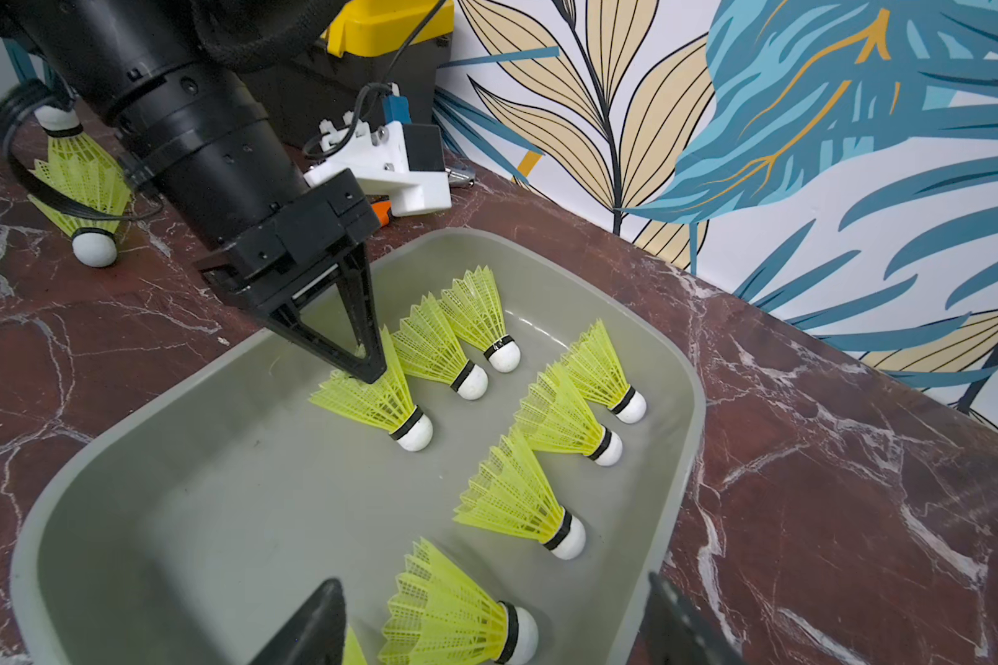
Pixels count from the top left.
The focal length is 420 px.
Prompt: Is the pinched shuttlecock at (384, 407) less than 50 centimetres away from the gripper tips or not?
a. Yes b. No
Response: a

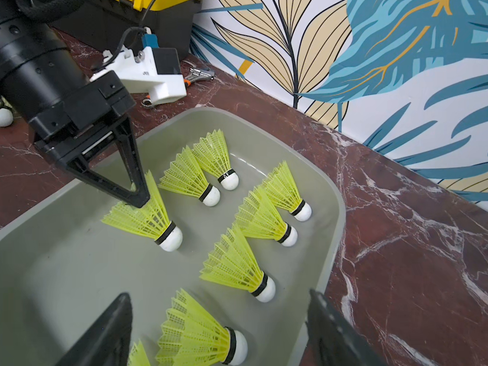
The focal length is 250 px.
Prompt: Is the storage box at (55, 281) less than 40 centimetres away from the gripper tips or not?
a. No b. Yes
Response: b

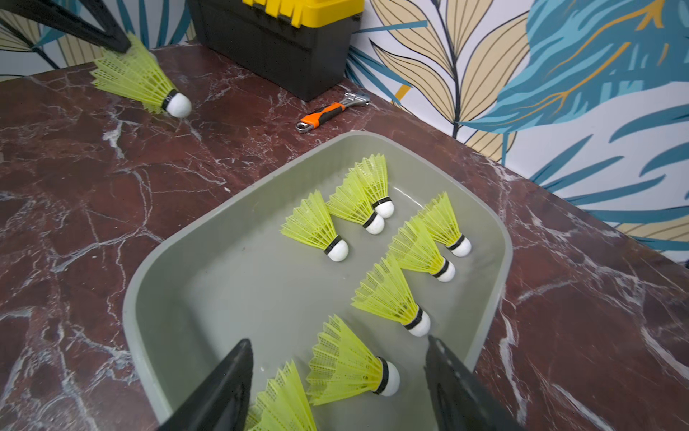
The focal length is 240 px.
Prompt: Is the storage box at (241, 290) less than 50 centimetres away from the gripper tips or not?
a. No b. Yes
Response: b

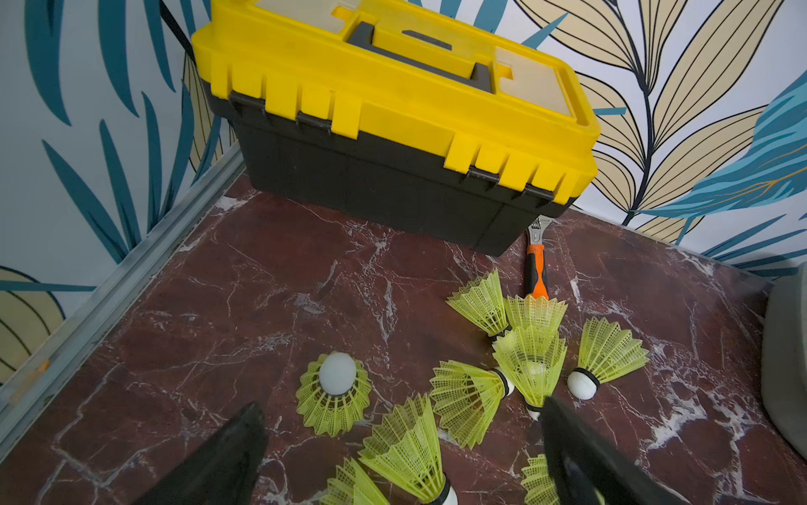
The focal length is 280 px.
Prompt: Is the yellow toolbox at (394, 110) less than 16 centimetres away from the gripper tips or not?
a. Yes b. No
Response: b

